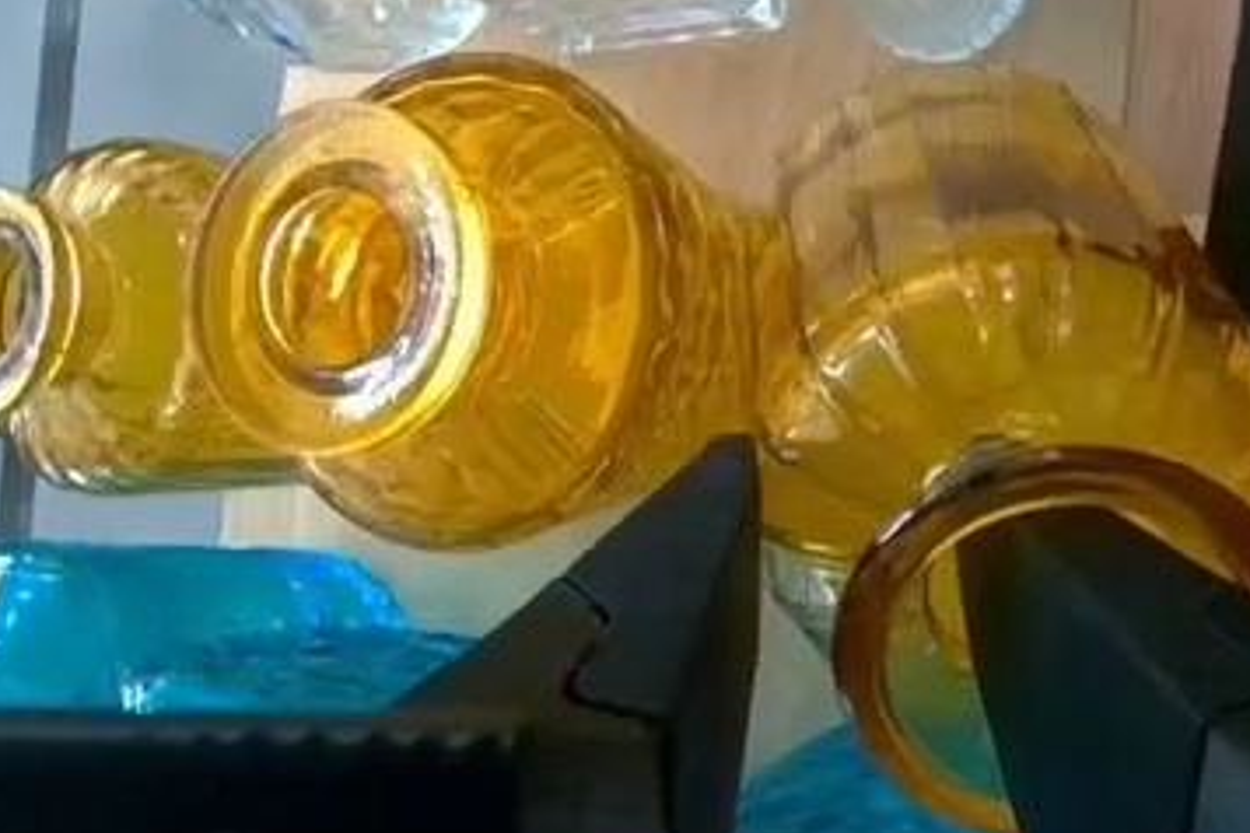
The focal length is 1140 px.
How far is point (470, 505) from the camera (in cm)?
15.5
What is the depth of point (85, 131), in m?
1.667
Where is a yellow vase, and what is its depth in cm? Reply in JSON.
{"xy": [477, 330], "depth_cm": 13.5}
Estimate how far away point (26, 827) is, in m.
0.034
